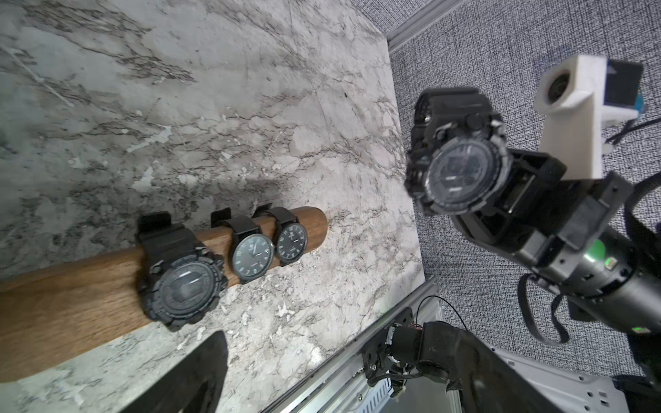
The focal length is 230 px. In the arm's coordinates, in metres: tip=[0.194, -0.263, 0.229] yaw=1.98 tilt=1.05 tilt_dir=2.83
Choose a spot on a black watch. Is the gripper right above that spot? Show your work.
Black watch: pixel (182, 284)
Going straight down, the gripper lands at: (214, 310)
Offset right in the picture ~ -0.024 m
Offset up in the picture ~ 0.018 m
Picture right, in the arm's axes = (cos(yaw), sin(yaw)) = (cos(1.98), sin(1.98)) = (-0.398, 0.917)
Picture up, in the arm's axes = (-sin(yaw), cos(yaw)) = (-0.917, -0.398)
Move = offset right * picture right + offset up * picture up = -0.024 * (-0.398, 0.917) + 0.018 * (-0.917, -0.398) = (-0.007, -0.029) m
New position = tip + move = (0.194, -0.263) + (-0.007, -0.029) = (0.187, -0.292) m
Length of the move = sqrt((-0.007)**2 + (-0.029)**2) = 0.030 m
Lined up (within 0.02 m)? 0.030 >= 0.02, so no
